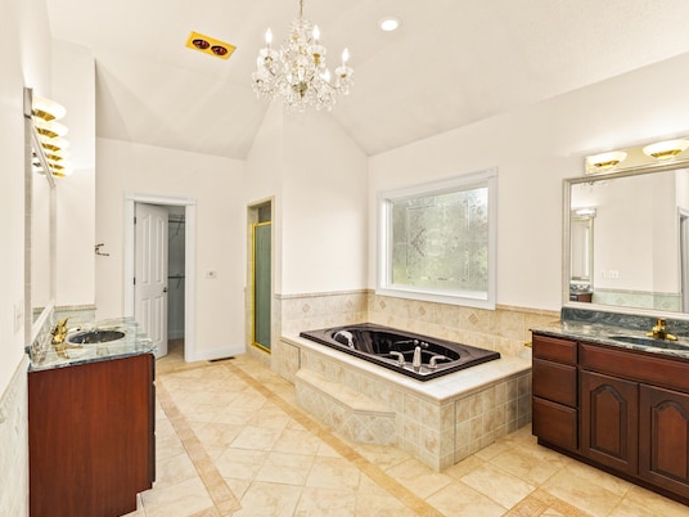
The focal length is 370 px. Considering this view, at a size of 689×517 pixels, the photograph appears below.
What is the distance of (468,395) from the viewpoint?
2.52 meters

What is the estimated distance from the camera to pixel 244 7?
2708mm

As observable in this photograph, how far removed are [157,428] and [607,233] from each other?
3750 mm

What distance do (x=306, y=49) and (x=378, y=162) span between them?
8.32 feet

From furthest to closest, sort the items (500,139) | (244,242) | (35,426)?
(244,242) > (500,139) > (35,426)

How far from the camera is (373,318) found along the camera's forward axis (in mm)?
4606

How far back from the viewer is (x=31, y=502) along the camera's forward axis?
1688mm

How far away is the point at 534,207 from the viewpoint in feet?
10.4

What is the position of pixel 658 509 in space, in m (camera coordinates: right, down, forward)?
(1.68, 1.35, 2.04)

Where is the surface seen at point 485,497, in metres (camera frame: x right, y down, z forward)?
(0.79, 1.34, 2.11)

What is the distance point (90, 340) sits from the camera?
7.98 ft

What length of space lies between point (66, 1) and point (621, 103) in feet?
13.2

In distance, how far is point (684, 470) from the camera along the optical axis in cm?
203

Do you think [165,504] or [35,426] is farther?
[165,504]

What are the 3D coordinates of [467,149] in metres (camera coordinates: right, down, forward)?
(1.19, -1.06, 3.64)

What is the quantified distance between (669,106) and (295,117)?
3.14 m

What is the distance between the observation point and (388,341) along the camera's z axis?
3.93 m

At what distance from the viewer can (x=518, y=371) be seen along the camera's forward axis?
9.39ft

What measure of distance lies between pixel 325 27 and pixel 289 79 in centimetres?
111

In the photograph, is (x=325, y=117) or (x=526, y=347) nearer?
(x=526, y=347)

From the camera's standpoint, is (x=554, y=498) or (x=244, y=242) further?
(x=244, y=242)

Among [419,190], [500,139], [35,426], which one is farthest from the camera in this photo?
[419,190]

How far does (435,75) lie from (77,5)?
2825mm
